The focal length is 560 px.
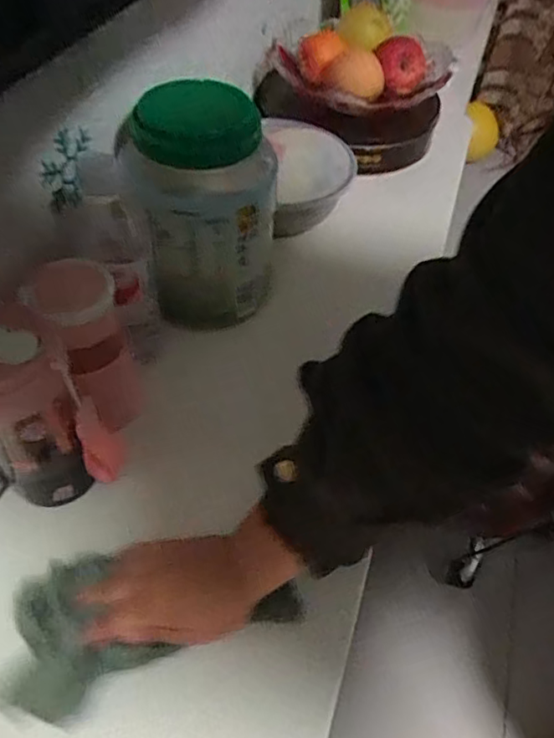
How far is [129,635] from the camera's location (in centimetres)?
40.5

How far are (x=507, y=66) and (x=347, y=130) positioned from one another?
124.0cm

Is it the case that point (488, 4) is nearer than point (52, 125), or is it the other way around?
point (52, 125)

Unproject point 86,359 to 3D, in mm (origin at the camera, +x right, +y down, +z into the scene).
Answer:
(-154, -8, 455)

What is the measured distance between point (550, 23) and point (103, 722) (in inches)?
81.82

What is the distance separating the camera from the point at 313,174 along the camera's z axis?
78.0 centimetres

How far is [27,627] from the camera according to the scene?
0.413 metres

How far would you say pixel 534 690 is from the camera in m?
0.927

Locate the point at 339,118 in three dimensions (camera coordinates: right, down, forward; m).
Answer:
(0.094, -0.377, 0.845)

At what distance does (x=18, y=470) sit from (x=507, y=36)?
75.08 inches

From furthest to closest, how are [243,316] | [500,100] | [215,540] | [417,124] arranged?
[500,100] → [417,124] → [243,316] → [215,540]

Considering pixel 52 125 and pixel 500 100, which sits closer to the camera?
pixel 52 125

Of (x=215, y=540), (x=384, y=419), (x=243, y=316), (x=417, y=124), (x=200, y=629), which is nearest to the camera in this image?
(x=384, y=419)

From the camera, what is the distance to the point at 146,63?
624 millimetres

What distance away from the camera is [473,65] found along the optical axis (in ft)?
4.475

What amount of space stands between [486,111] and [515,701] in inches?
66.64

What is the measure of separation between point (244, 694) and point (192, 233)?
1.275ft

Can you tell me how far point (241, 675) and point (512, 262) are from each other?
347 millimetres

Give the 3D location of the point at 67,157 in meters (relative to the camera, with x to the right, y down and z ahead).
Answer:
(-0.180, -0.181, 0.482)

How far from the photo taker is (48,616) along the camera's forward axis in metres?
0.414

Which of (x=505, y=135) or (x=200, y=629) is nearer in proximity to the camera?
(x=200, y=629)

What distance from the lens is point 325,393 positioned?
336mm

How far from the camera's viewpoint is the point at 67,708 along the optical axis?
0.391m
